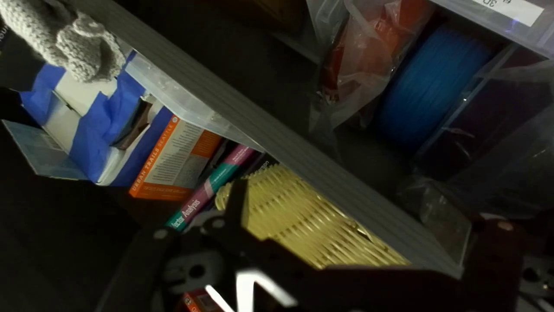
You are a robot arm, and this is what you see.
### Determine the distance from the pale yellow woven basket near (298,216) to the spot at pixel (364,28). Use meters.
0.210m

### Would you say the pale yellow woven basket near (298,216) is behind the spot at pixel (364,28), depth-wise, from the camera's view? (Y/N)
N

### How far is the spot at pixel (138,129) away from the spot at pixel (427,126)? Use meters.
0.351m

### between the spot at pixel (394,256) and the spot at pixel (114,167) which is further from camera
The spot at pixel (114,167)

### Does the spot at pixel (85,24) lie beyond 0.22m of the camera? (Y/N)
Y

### Work out whether the spot at pixel (250,228) or the spot at pixel (138,129) is the more distant one.
The spot at pixel (138,129)

